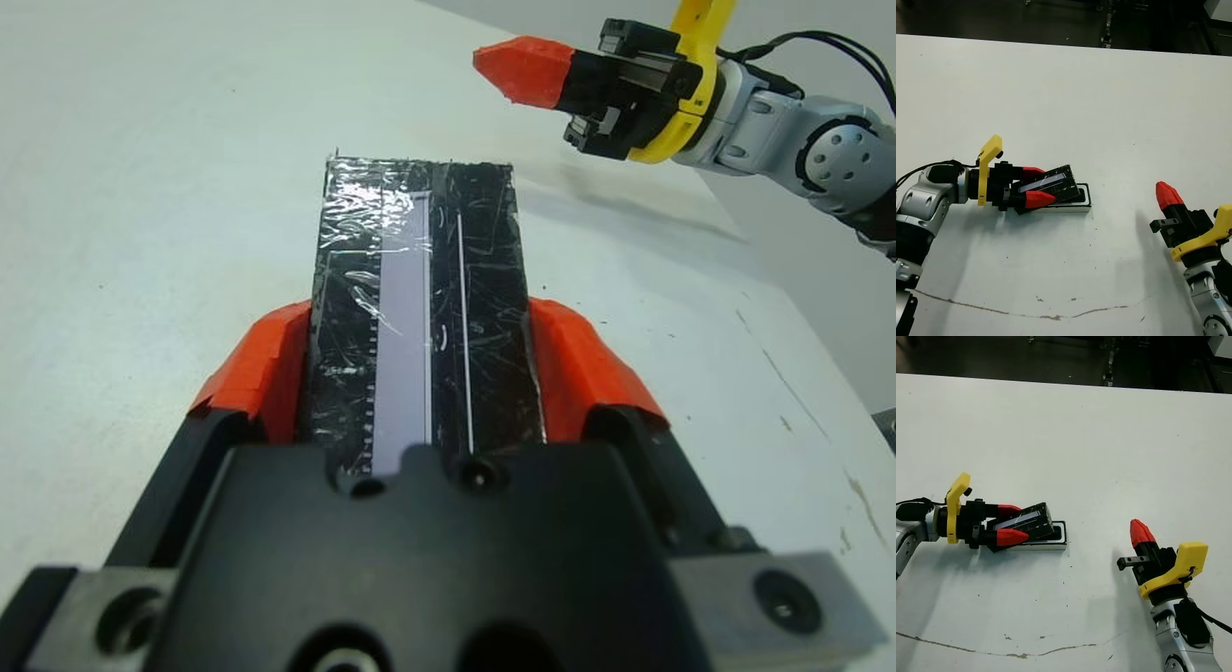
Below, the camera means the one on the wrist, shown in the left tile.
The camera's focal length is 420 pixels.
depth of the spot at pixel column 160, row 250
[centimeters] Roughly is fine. It's about 17cm away.
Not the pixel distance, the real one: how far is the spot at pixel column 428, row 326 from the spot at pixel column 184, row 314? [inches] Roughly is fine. About 4in apart.
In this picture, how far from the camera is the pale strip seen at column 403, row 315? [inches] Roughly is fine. Roughly 5in from the viewpoint.
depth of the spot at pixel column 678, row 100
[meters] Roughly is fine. Maybe 0.22m.
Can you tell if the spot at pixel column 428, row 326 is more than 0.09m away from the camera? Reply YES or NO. YES
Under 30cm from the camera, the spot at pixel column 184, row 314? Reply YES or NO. YES
